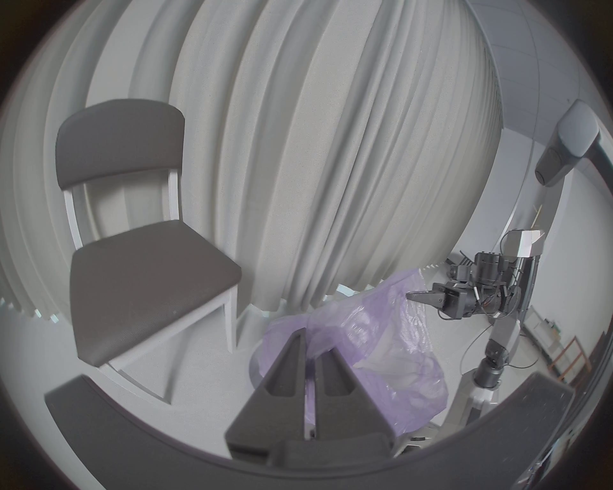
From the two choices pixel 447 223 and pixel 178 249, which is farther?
pixel 447 223

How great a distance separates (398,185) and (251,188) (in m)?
0.739

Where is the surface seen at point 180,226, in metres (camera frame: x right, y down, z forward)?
(-0.408, -0.064, 0.453)

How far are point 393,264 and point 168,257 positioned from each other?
4.311 feet

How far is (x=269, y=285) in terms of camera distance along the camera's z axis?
718 mm

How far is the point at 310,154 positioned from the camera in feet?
1.529

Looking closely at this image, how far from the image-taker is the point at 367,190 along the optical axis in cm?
57.1

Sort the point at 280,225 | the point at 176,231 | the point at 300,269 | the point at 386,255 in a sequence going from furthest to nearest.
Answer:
the point at 386,255 → the point at 300,269 → the point at 280,225 → the point at 176,231

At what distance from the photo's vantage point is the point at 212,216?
490mm

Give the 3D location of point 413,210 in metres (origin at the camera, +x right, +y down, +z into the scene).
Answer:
(0.663, -0.220, 0.909)

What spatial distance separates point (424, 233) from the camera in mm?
1183

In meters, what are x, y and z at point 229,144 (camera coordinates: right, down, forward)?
(-0.210, -0.273, 0.379)

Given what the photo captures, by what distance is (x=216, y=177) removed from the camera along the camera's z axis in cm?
43.9

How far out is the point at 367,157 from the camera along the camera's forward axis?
48.9 centimetres

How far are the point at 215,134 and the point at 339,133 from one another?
361 millimetres

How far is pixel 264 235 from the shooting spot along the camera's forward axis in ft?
2.008

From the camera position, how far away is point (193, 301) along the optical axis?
0.895 ft

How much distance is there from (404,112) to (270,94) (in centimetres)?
50.6

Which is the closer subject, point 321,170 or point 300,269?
point 321,170

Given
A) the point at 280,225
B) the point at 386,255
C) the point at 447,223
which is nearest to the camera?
the point at 280,225

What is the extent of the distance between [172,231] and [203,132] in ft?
0.976

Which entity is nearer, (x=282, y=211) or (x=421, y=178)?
(x=282, y=211)

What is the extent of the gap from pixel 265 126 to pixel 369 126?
0.325 meters
